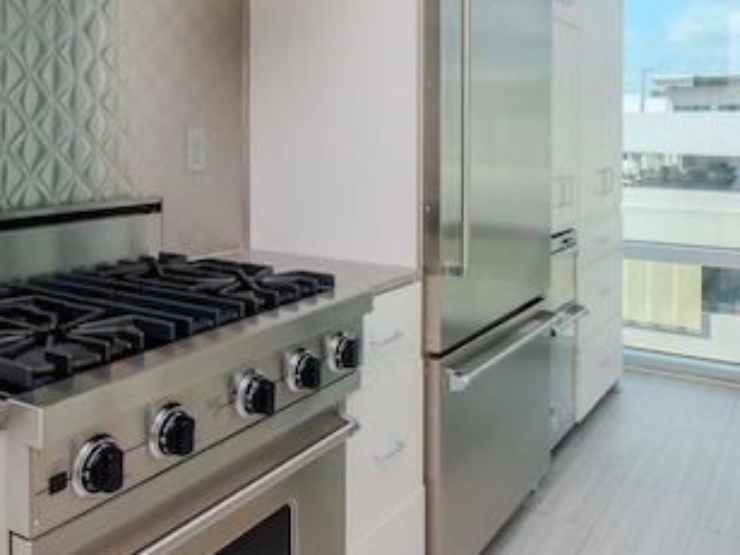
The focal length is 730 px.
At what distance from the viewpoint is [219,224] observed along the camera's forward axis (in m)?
2.09

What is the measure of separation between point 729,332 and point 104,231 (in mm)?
3268

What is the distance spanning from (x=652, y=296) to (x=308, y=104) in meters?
2.73

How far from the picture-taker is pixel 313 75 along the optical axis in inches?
76.1

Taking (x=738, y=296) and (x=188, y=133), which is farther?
(x=738, y=296)

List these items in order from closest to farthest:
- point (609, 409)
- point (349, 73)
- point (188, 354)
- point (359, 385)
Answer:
point (188, 354) < point (359, 385) < point (349, 73) < point (609, 409)

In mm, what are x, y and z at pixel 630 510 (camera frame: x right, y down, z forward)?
(893, 774, 2586)

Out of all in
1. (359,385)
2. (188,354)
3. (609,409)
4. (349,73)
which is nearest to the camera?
(188,354)

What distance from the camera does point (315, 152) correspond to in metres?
1.97

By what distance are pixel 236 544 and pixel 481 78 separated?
4.07 feet

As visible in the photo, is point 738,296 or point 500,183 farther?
point 738,296

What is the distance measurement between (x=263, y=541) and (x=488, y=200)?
1024 millimetres

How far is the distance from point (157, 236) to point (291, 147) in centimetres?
43

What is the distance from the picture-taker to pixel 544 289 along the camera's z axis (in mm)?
2427

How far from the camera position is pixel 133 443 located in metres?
1.09

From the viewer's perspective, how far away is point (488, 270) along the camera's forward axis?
203 centimetres

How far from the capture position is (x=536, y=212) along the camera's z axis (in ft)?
7.49

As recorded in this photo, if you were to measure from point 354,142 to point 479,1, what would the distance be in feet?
1.67

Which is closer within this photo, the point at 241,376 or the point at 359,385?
the point at 241,376

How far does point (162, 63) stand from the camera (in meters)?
1.87

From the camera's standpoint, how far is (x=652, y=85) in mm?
3744

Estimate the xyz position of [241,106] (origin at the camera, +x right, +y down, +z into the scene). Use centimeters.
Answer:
(-37, -50, 209)

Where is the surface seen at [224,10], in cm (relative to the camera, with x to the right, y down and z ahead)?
(-41, -76, 200)
